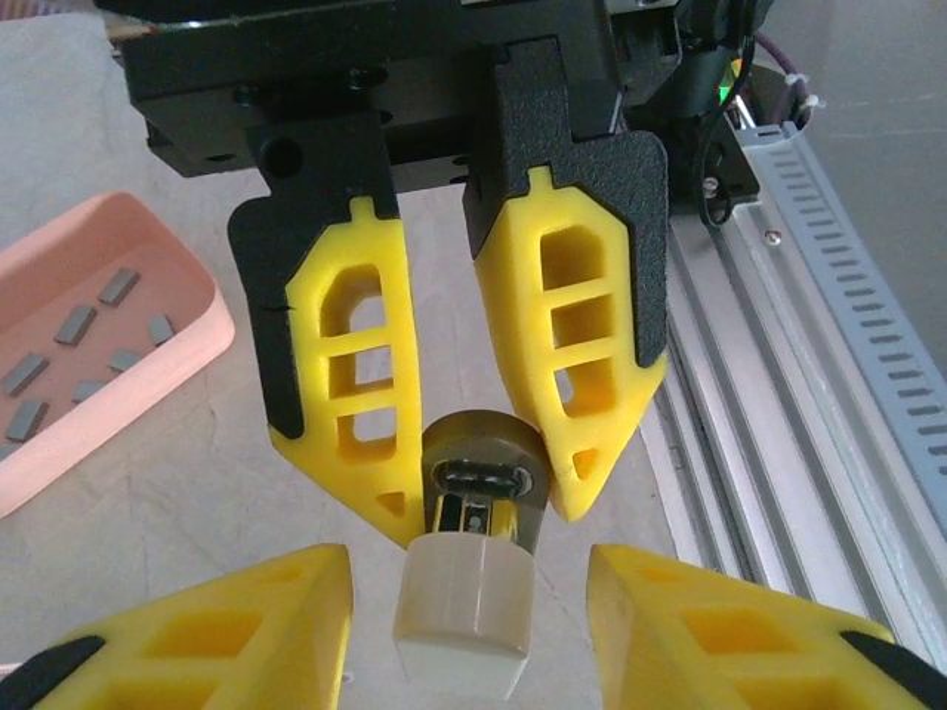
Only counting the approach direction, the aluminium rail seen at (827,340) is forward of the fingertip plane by 23.2 cm.
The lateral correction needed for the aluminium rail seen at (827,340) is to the right.
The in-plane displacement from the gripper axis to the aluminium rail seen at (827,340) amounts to 20.7 cm right and 6.4 cm down.
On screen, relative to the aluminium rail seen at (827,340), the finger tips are lower.
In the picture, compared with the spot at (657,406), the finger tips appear lower.
